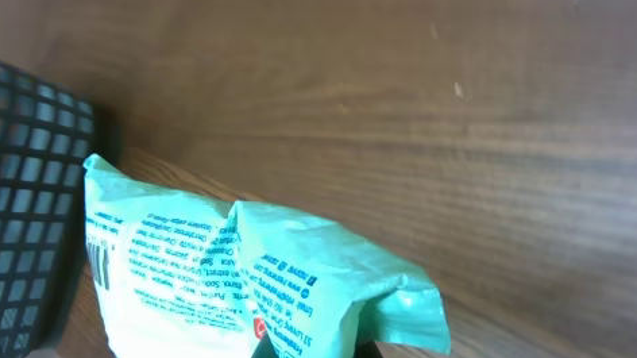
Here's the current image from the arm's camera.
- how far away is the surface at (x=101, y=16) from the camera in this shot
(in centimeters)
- 65.6 cm from the camera.
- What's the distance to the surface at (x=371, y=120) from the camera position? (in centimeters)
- 34.7 cm from the camera.
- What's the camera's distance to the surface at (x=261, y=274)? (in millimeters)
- About 91 mm.
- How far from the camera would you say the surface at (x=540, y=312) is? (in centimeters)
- It's 25.4 cm away.
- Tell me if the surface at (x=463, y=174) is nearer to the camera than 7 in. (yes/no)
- no
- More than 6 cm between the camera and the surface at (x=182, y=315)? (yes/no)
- yes
